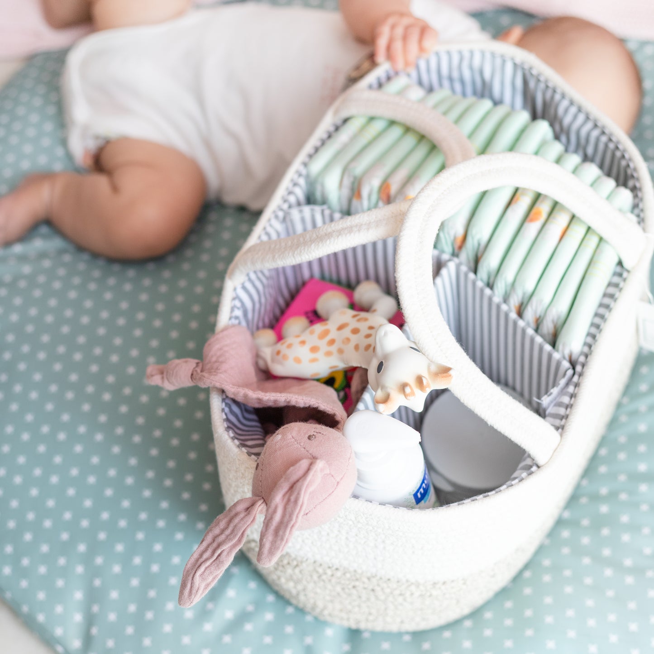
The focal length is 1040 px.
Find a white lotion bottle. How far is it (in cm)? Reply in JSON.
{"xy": [389, 461], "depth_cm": 64.7}
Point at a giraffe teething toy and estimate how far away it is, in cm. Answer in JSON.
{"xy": [354, 349], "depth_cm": 72.5}
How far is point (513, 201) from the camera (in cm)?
78.1
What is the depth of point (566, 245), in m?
0.757
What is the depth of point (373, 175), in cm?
81.2
